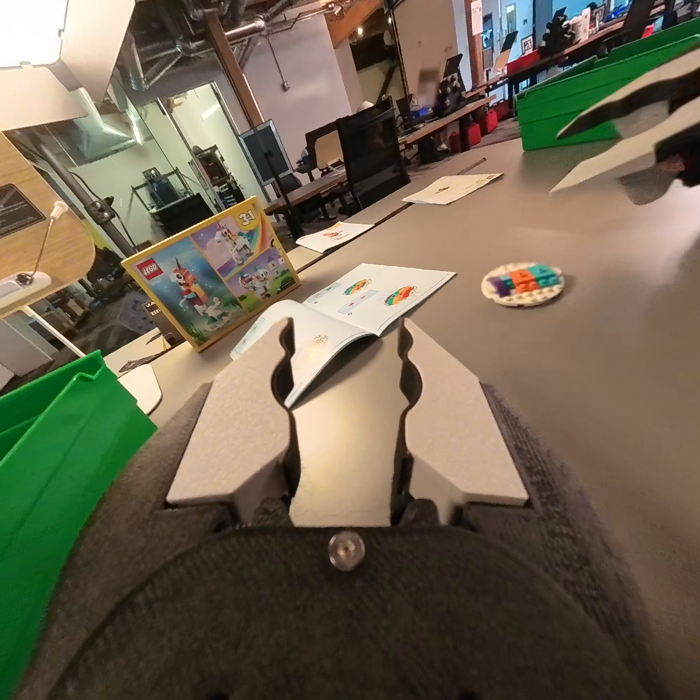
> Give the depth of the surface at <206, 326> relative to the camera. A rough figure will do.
About 0.42 metres.
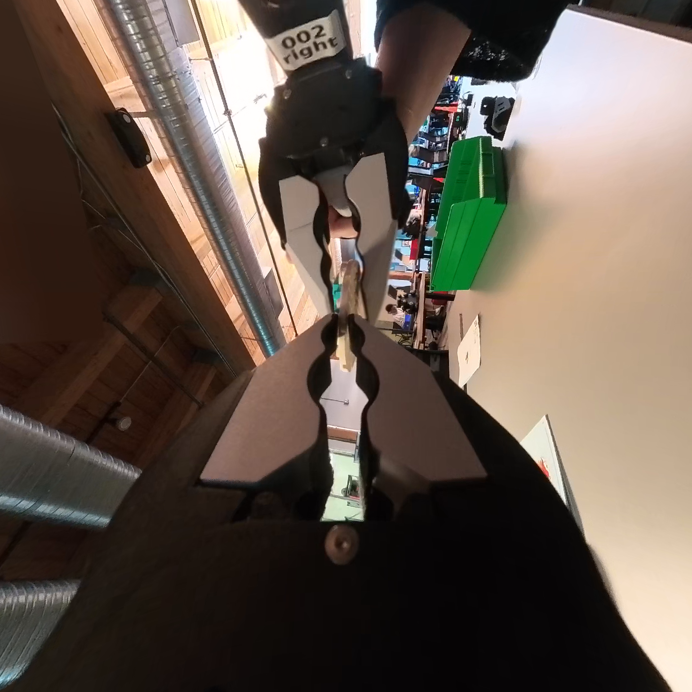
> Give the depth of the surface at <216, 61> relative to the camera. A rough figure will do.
About 3.12 metres.
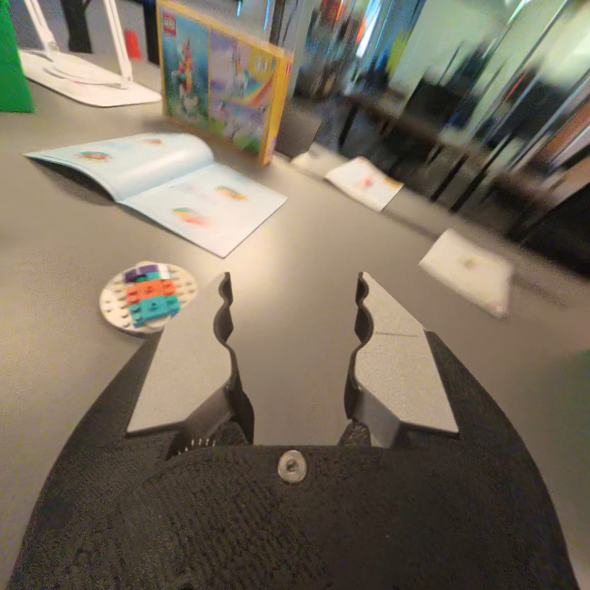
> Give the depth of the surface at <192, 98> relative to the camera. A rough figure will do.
About 0.39 metres.
